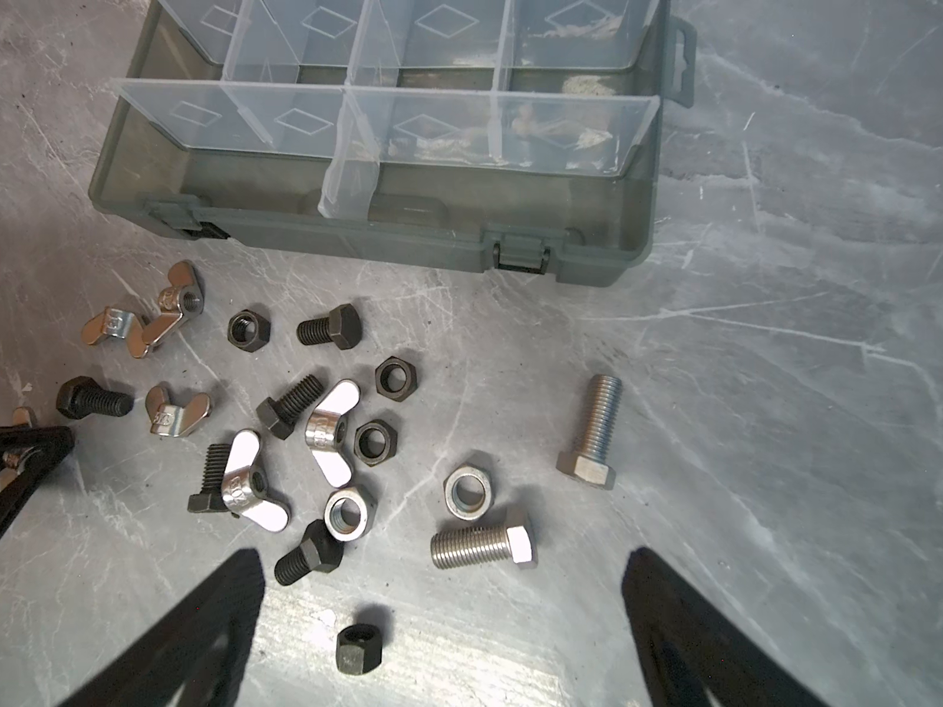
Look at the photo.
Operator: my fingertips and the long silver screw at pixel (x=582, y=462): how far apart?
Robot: 10.7cm
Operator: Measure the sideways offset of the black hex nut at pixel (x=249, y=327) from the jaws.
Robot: left by 11.6cm
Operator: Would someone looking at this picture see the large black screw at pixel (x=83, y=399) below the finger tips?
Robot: nope
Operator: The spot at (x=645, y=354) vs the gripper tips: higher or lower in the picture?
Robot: higher
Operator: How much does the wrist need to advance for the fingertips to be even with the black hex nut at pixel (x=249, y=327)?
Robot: 16.2cm
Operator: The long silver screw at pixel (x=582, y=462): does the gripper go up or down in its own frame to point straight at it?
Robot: down
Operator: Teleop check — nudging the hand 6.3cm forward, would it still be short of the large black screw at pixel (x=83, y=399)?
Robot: yep
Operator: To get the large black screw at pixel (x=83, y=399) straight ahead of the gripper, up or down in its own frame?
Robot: down
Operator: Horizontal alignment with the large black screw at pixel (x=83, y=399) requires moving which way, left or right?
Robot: left
